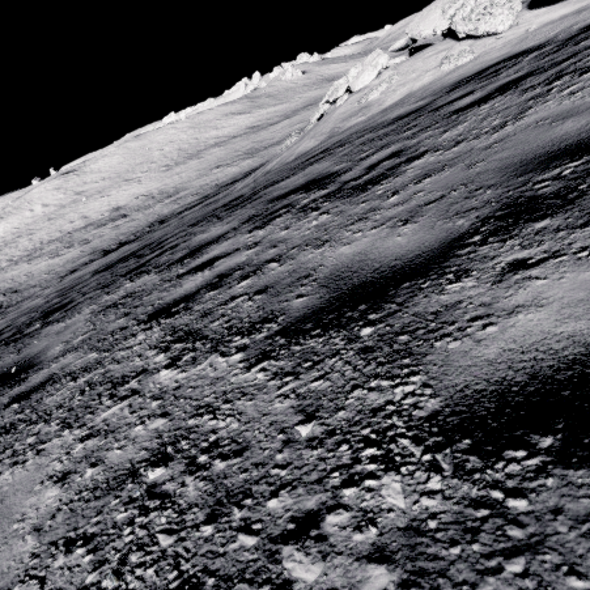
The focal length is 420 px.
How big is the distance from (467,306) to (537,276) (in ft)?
0.82

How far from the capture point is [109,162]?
239 ft

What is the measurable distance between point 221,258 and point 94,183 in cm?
7062

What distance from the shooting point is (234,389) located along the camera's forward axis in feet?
5.96

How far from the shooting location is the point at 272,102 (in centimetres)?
7455

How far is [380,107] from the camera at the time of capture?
32.1 feet

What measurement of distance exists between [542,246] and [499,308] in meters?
0.40

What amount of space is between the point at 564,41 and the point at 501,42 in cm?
335

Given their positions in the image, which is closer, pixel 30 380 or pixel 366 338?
pixel 366 338

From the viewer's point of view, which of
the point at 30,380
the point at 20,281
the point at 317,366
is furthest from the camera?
the point at 20,281

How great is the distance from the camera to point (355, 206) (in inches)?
142

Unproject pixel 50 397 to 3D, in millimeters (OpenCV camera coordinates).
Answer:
(-1796, 747, 3123)

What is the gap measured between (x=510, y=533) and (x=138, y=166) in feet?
234

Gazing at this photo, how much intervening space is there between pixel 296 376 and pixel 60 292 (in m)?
13.7

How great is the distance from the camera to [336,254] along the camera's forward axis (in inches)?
107

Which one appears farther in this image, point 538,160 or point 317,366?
point 538,160

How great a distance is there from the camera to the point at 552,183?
202 centimetres

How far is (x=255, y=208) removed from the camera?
621 centimetres

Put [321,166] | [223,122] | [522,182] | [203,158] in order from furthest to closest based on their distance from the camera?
[223,122], [203,158], [321,166], [522,182]

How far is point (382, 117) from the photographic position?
8.01m

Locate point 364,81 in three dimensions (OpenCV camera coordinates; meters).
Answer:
(1.92, -5.88, 11.42)

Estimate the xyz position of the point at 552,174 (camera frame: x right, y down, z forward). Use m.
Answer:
(1.32, -0.62, 2.12)
